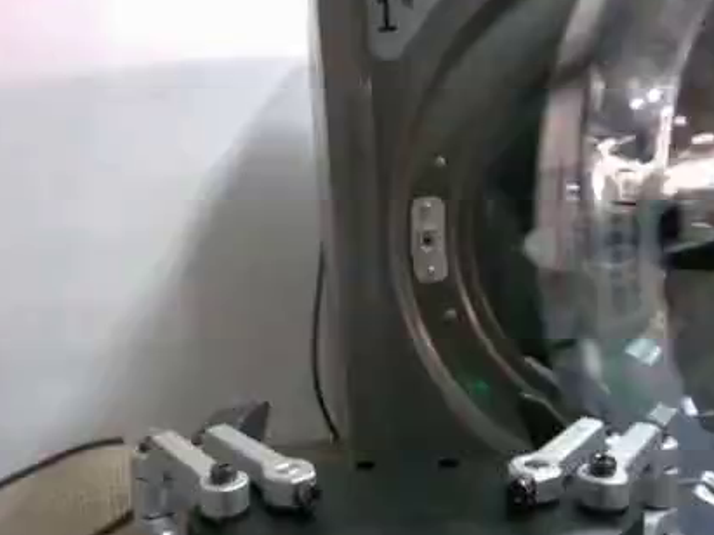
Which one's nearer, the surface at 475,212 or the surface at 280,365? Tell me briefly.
Looks like the surface at 475,212.
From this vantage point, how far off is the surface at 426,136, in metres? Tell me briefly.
About 0.54 meters.
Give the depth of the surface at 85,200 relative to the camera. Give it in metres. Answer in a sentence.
It's roughly 1.39 meters from the lens.
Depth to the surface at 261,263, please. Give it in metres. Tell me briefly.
Looks like 1.45 meters.
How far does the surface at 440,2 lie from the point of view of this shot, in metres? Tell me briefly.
0.53 meters or so.
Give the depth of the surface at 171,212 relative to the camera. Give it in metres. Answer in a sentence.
I'd estimate 1.42 meters.
